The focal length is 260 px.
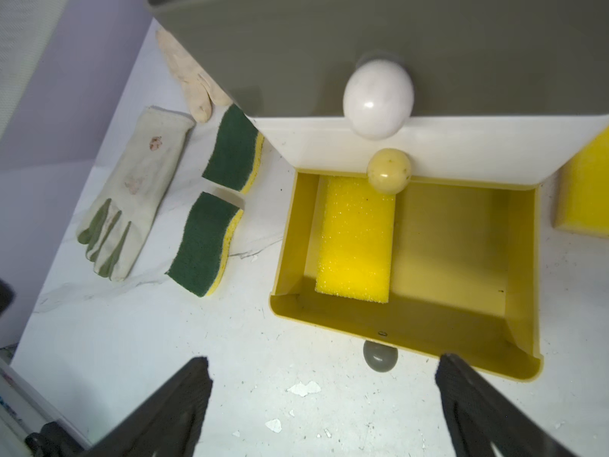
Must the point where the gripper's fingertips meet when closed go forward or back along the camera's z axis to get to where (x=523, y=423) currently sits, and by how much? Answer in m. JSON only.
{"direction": "back", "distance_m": 0.037}

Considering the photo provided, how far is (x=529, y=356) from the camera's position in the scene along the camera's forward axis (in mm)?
161

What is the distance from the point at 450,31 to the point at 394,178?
8.0cm

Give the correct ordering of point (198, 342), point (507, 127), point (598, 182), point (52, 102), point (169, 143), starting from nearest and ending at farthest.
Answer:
point (507, 127) → point (598, 182) → point (198, 342) → point (169, 143) → point (52, 102)

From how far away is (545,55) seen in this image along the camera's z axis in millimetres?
81

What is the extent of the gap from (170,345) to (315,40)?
36.3cm

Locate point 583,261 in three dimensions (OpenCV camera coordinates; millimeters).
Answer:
(232, 26, 197)

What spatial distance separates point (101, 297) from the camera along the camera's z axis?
41.3 cm

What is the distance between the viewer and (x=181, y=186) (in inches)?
15.67

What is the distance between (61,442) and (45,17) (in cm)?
51.9

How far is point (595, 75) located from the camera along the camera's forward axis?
0.083 meters

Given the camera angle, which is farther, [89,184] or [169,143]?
[89,184]

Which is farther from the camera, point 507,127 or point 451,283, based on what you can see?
point 451,283

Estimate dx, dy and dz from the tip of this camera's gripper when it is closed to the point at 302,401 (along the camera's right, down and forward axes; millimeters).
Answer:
(-8, 113, 166)

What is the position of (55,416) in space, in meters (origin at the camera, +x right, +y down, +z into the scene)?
(-0.352, 0.249, 0.393)

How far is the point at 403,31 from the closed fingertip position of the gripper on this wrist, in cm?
11.9

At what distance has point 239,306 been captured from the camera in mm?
315

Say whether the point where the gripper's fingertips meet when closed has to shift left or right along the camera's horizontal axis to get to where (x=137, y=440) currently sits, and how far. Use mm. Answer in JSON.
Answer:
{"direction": "left", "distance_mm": 46}

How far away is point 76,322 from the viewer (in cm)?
42.1

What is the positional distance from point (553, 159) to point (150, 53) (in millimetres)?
644

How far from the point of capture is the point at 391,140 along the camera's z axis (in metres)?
0.152

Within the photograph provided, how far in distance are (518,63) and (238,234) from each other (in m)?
0.306

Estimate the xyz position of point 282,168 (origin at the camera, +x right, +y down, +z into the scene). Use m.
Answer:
(-0.027, -0.073, 0.334)

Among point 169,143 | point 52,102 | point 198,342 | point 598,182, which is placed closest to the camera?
point 598,182

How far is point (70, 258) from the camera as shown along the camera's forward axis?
464 mm

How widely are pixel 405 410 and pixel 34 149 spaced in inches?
26.21

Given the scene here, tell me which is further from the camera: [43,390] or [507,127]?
[43,390]
